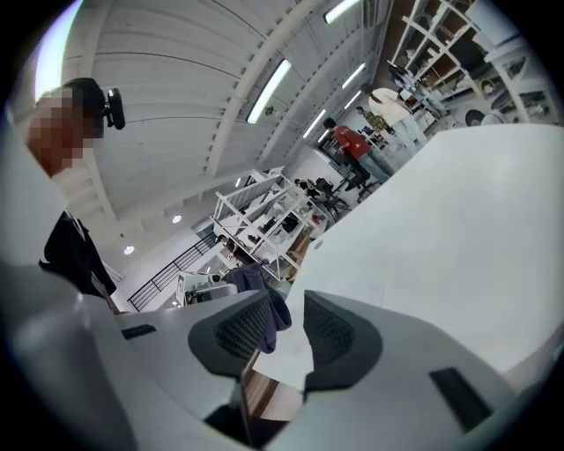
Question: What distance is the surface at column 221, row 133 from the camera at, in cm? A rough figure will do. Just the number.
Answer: 204

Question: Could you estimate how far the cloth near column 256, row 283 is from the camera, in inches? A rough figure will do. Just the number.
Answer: 8

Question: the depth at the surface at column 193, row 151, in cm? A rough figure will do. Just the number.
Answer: 196

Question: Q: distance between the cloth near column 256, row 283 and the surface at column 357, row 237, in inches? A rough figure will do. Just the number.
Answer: 14

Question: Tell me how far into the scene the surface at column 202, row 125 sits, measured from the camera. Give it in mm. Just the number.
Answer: 1685

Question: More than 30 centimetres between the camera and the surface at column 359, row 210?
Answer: yes

